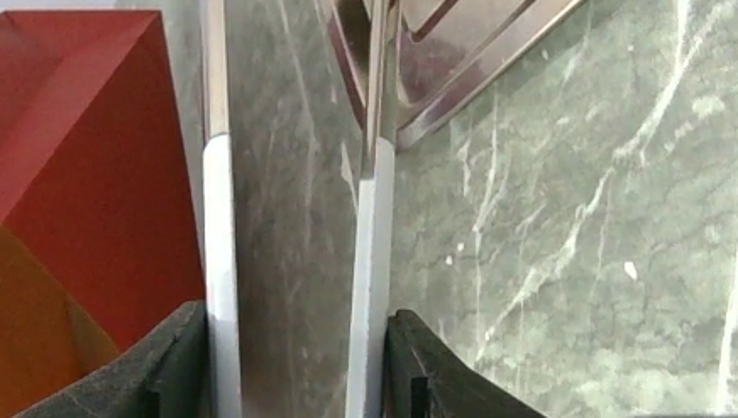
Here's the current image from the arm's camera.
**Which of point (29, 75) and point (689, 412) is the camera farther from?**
point (29, 75)

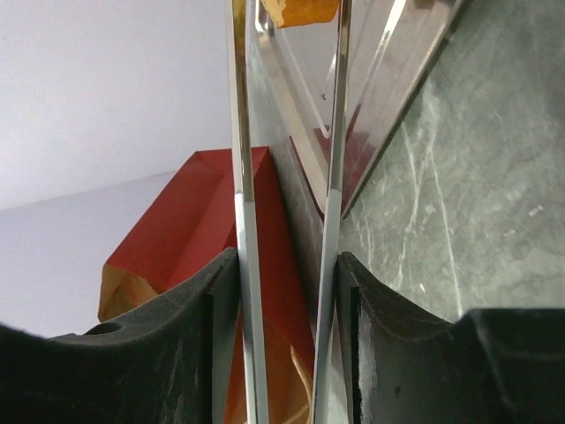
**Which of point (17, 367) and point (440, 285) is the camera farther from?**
point (440, 285)

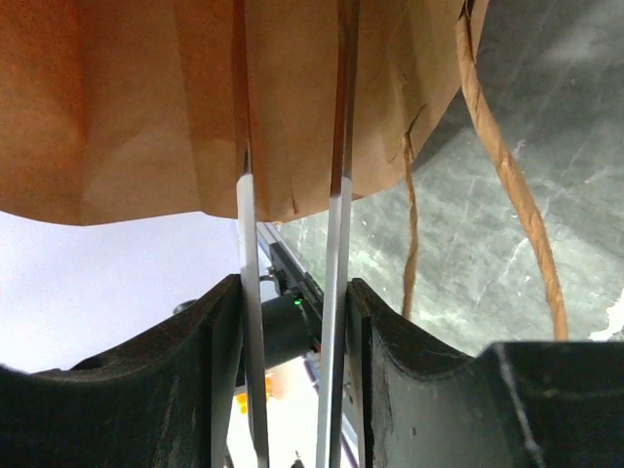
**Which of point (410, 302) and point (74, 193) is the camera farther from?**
point (410, 302)

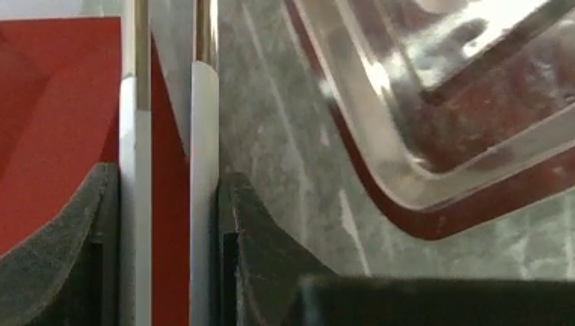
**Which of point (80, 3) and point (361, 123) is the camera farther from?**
point (80, 3)

